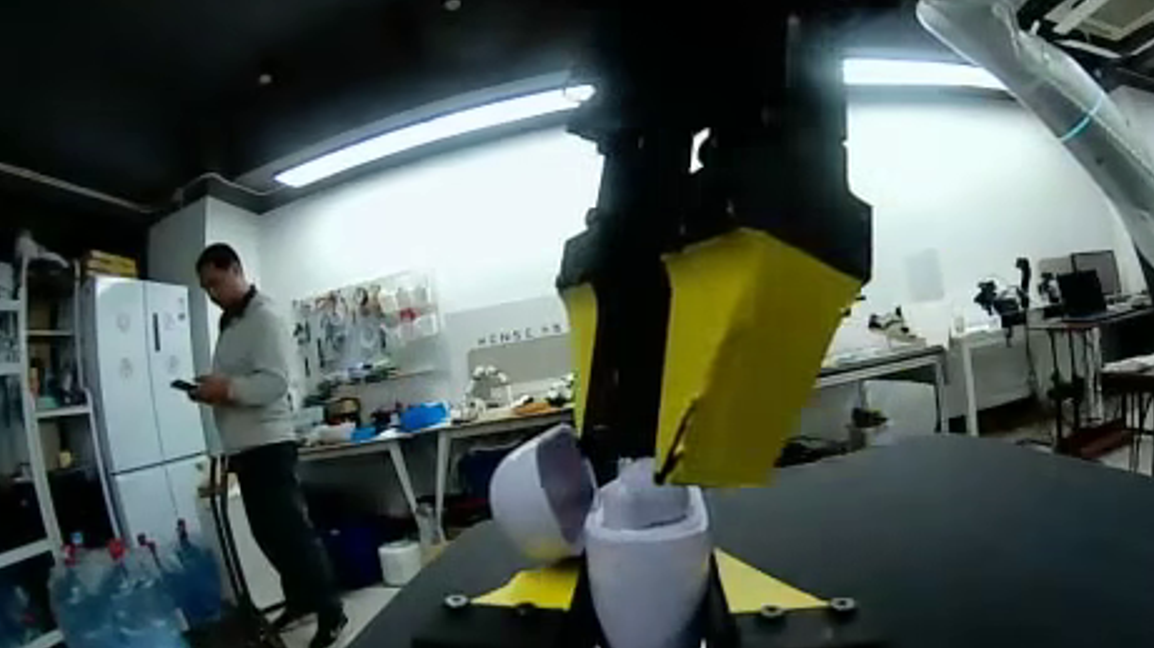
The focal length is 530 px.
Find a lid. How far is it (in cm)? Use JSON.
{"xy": [541, 491], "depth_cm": 8.7}
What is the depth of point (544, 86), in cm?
272.8
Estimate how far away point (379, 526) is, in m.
2.445
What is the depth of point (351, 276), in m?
3.093
